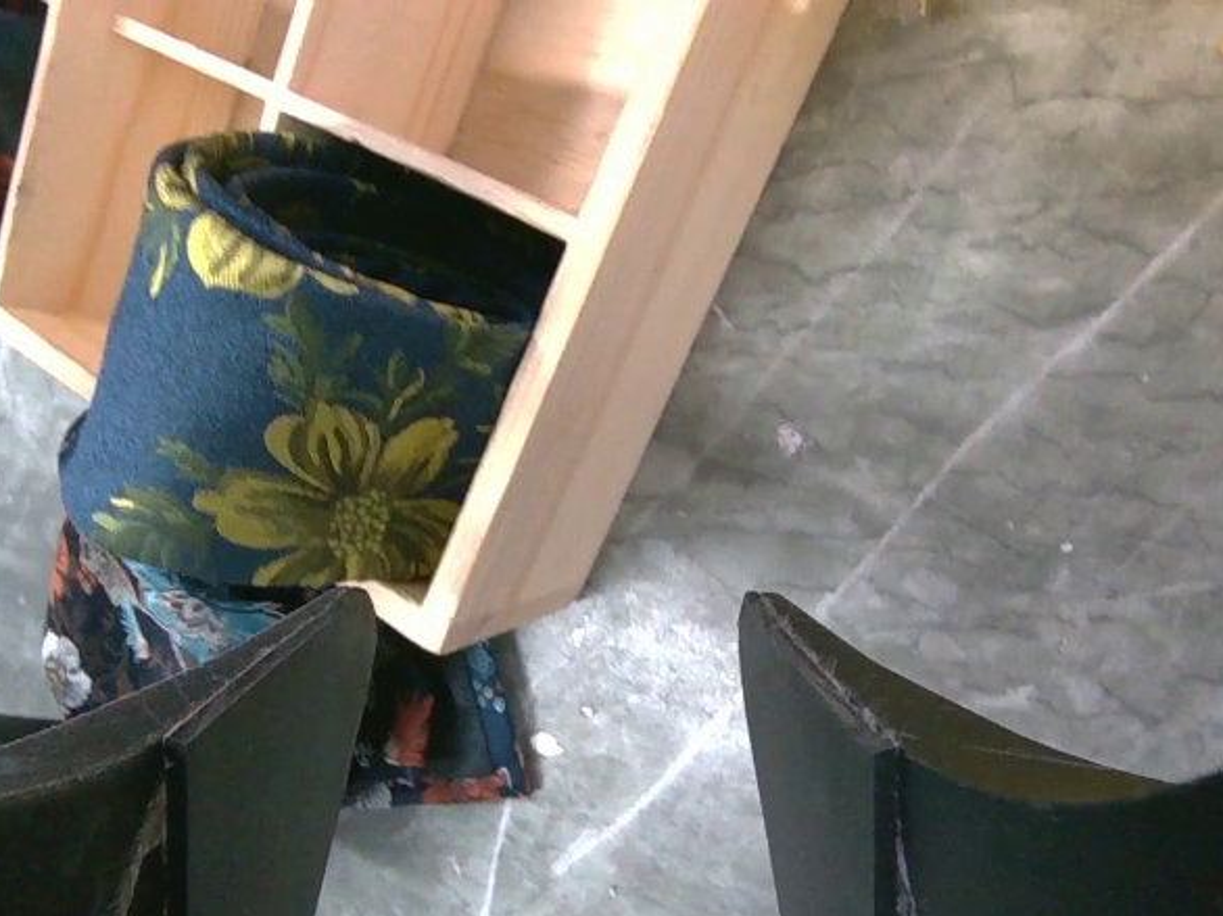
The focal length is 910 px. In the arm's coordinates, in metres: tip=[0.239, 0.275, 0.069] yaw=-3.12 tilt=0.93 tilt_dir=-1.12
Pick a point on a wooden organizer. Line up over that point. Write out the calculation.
Wooden organizer: pixel (539, 105)
Spot straight below the gripper: (694, 569)
Error right in the image ≈ -0.037 m
Error up in the image ≈ 0.105 m
Image right, in the arm's axes = (cos(yaw), sin(yaw)) = (cos(-3.12), sin(-3.12)) = (-1.000, -0.022)
Image up, in the arm's axes = (-sin(yaw), cos(yaw)) = (0.022, -1.000)
Move = error right × image right + error up × image up = -0.037 × (-1.000, -0.022) + 0.105 × (0.022, -1.000) = (0.039, -0.104) m
Target = tip + move = (0.239, 0.275) + (0.039, -0.104) = (0.278, 0.171) m
Length of the move = √(0.039² + (-0.104)²) = 0.111 m
Lined up before moving (within 0.02 m)? 0.111 ≥ 0.02, so no
